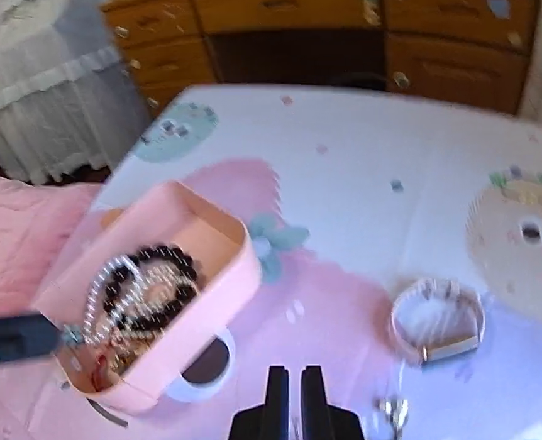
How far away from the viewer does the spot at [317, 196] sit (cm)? 34.9
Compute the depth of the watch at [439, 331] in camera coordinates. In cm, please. 24.3
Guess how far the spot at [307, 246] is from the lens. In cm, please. 31.6
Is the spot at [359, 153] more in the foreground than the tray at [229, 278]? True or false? False.
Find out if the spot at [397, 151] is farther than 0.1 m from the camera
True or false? True.
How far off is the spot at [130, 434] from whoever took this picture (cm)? 24.4
